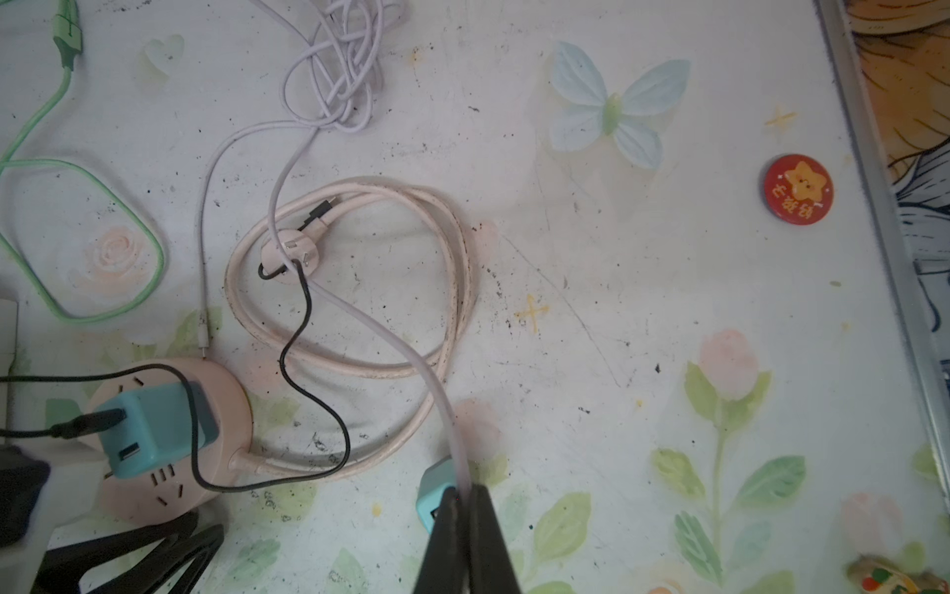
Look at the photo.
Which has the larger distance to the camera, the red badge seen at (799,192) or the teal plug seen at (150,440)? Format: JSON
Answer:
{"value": "red badge"}
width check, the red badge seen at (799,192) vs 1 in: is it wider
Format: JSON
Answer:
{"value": true}
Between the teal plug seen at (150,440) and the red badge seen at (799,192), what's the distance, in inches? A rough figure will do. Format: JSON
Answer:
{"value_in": 17}
